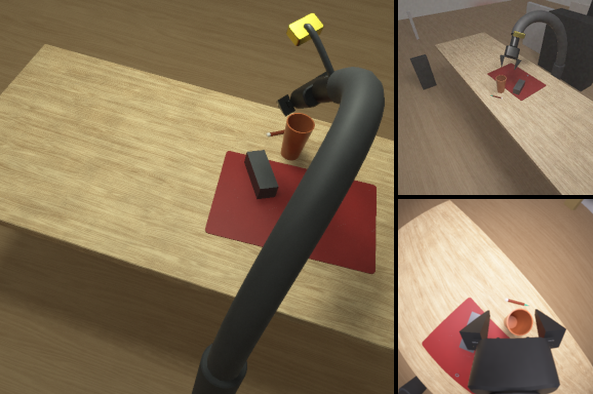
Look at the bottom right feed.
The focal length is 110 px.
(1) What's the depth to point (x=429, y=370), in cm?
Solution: 31.9 centimeters or so.
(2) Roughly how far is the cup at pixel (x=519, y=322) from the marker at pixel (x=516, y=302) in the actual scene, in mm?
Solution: Estimated: 72 millimeters.
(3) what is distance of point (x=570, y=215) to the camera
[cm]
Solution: The depth is 160.8 centimeters.
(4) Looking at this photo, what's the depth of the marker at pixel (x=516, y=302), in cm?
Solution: Around 39.6 centimeters.
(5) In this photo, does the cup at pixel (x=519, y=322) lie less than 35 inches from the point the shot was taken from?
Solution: yep
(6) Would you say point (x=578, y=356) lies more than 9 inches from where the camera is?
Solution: yep
